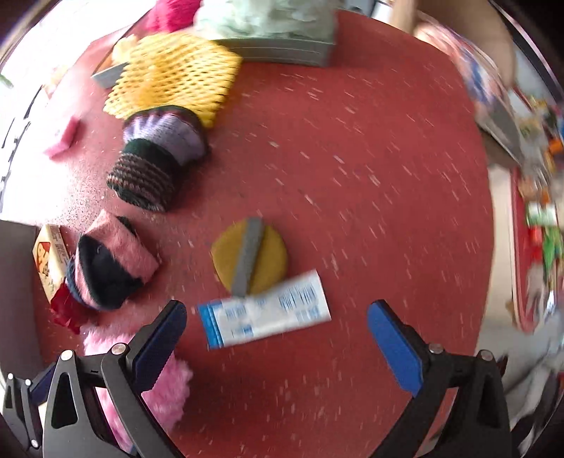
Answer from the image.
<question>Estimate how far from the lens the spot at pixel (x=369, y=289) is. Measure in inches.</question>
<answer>Somewhere near 5.8 in.</answer>
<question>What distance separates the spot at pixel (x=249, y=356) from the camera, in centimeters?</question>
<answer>Maybe 14.2 cm.</answer>
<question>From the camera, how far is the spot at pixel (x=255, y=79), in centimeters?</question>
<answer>I'd estimate 16.0 cm.</answer>
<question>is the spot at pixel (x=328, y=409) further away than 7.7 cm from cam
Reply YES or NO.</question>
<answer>YES.</answer>
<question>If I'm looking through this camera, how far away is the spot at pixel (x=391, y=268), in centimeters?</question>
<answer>It's 14.7 cm away.</answer>
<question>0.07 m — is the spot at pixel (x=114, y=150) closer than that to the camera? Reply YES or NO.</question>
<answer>NO.</answer>
